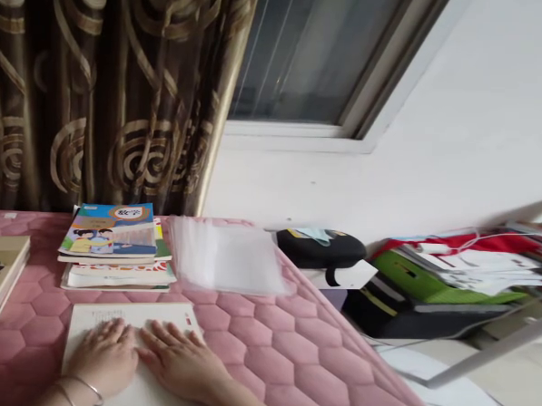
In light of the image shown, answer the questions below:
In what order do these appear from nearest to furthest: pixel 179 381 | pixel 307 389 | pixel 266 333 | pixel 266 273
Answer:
pixel 179 381 < pixel 307 389 < pixel 266 333 < pixel 266 273

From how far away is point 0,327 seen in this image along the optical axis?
30.7 cm

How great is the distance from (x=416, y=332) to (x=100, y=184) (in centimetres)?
147.9

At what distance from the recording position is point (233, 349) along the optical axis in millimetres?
446

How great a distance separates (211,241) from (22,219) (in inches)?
20.32

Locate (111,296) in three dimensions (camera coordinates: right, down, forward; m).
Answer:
(-0.263, 0.227, 0.452)

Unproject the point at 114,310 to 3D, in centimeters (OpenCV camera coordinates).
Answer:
(-24.0, 24.6, 42.3)

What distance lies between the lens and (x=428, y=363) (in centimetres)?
137.2

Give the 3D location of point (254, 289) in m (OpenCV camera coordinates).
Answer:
(-0.026, 0.224, 0.601)

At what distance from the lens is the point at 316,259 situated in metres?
1.120

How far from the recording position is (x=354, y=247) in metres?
1.220

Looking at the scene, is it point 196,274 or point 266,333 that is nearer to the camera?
point 266,333

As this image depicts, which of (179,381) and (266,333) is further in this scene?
(266,333)

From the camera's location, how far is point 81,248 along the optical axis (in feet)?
1.498

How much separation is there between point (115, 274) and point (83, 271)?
62 millimetres

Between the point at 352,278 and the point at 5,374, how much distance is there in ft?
3.897

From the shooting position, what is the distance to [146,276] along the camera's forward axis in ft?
1.663

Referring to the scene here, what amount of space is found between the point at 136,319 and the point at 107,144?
0.549 m

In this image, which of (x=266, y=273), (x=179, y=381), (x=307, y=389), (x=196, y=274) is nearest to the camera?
(x=179, y=381)

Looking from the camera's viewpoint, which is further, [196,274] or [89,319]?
[196,274]

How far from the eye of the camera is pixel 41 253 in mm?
493

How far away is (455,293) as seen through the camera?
1427 mm

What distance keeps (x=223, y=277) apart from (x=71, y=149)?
518 mm
